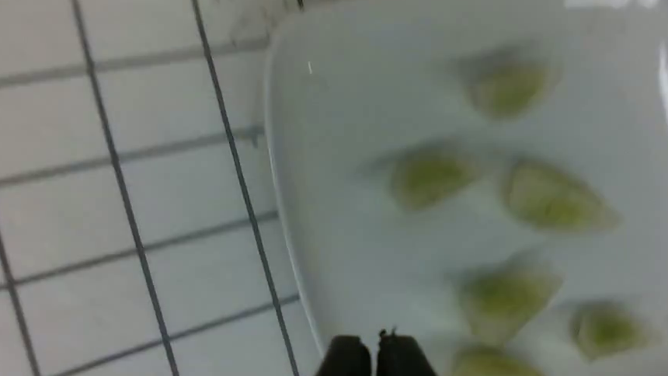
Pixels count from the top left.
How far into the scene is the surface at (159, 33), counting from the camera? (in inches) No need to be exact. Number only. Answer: 12
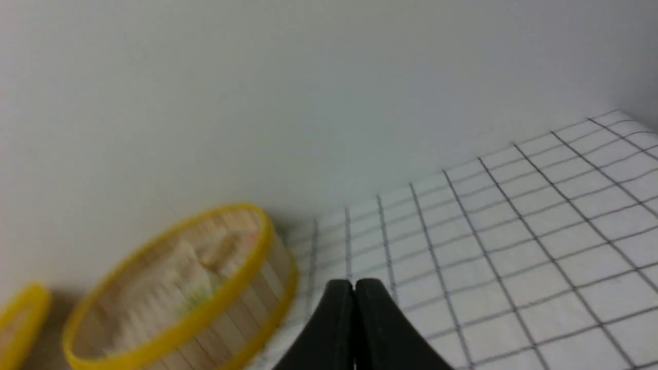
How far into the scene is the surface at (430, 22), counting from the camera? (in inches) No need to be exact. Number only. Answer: 21
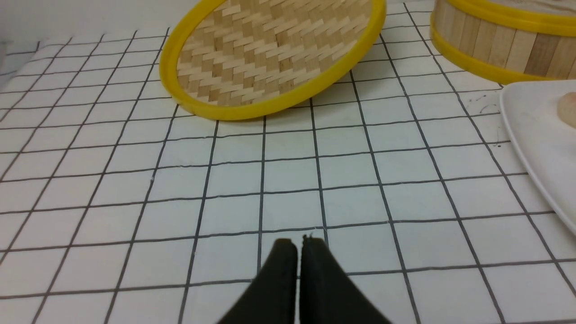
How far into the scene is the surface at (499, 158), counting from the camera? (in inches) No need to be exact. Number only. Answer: 13
